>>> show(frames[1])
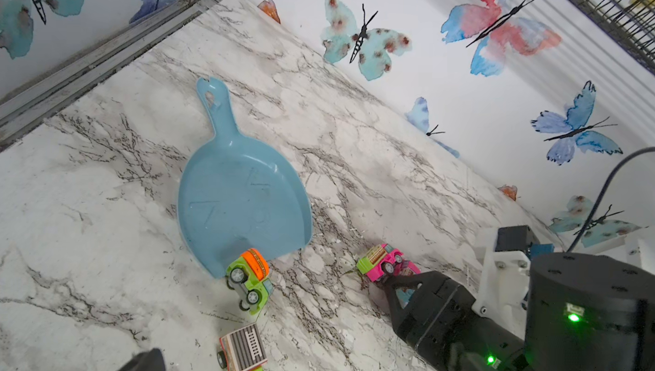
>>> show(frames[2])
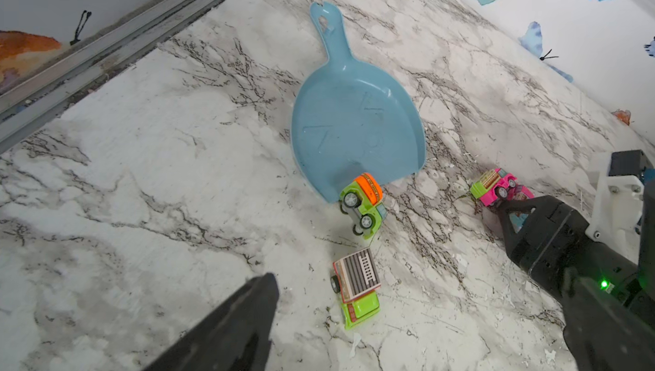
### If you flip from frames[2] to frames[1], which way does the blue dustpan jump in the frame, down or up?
Down

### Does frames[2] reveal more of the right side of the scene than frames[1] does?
No

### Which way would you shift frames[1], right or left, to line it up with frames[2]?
Right

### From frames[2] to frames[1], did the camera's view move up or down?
Up

